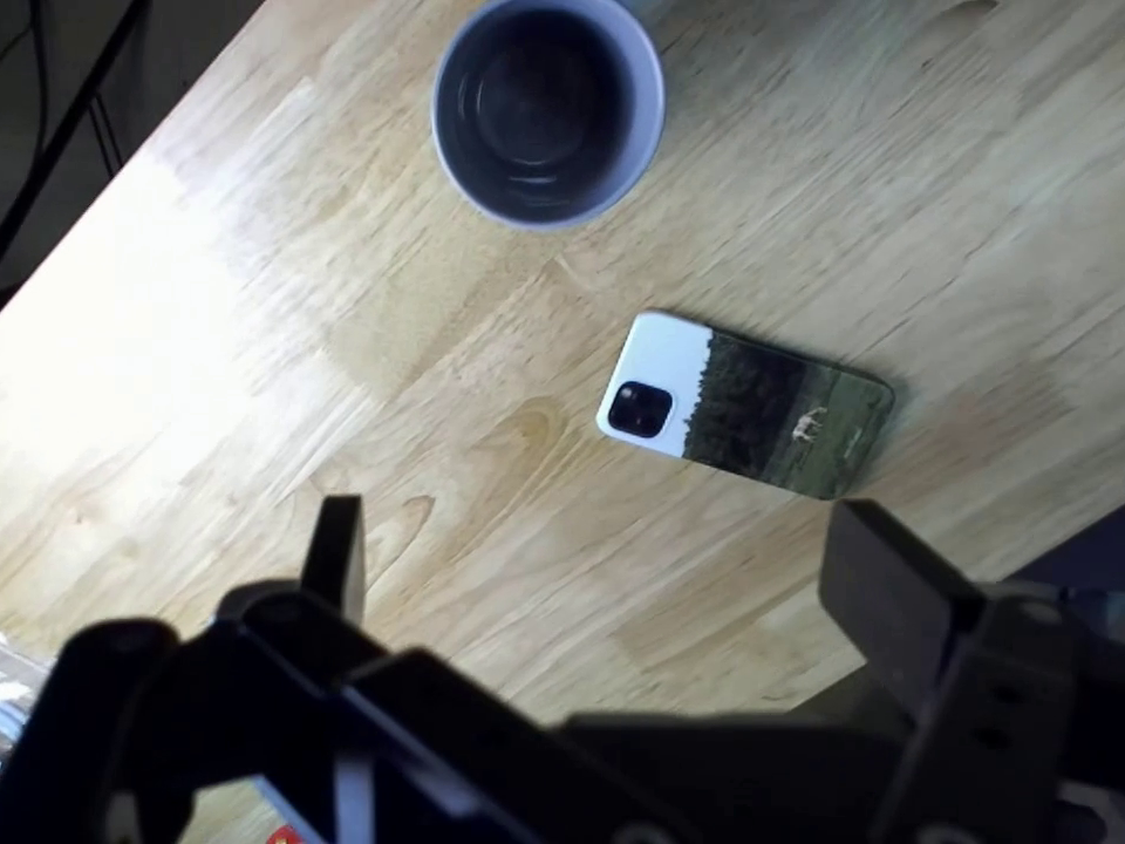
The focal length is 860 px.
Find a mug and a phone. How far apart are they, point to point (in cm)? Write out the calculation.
Mug: at (551, 68), depth ≈ 41.7 cm
Phone: at (722, 402), depth ≈ 47.1 cm
Gap across the image ≈ 19.0 cm
Depth gap = 47.1 - 41.7 = 5.4 cm
Straight-line distance = √(gap across the image² + depth gap²) = √(19.0² + 5.4²) = 19.8 cm
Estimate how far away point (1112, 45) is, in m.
0.403
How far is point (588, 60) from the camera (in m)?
0.412
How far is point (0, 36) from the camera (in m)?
1.094
